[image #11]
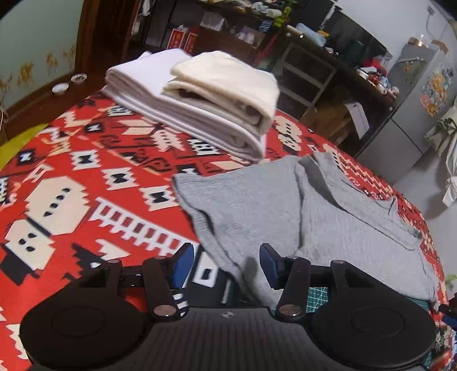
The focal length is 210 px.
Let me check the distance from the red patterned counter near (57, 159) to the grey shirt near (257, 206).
22.1cm
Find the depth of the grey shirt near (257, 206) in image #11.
22.7cm
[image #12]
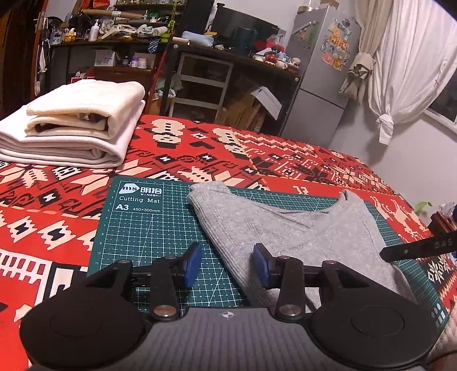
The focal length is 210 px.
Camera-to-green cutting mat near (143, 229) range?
18.1cm
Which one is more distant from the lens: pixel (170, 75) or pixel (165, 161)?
pixel (170, 75)
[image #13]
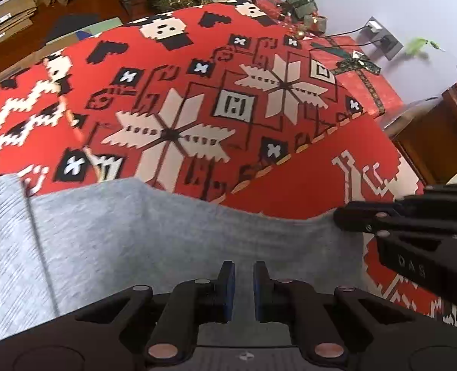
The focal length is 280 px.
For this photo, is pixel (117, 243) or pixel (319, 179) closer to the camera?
pixel (117, 243)
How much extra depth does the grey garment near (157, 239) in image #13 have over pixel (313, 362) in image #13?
11.9cm
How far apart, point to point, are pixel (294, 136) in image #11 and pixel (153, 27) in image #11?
242.1cm
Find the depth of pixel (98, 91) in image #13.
21.5cm
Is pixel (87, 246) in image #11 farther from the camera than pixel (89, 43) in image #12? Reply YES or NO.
NO
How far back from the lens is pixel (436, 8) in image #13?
62.1cm
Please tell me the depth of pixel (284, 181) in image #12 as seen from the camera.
33.6cm
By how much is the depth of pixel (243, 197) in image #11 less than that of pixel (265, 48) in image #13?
5.6cm
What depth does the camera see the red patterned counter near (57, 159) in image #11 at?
16.3cm
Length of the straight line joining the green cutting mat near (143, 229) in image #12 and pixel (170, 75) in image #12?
150.1cm
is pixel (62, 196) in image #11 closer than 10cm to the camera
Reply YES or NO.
NO
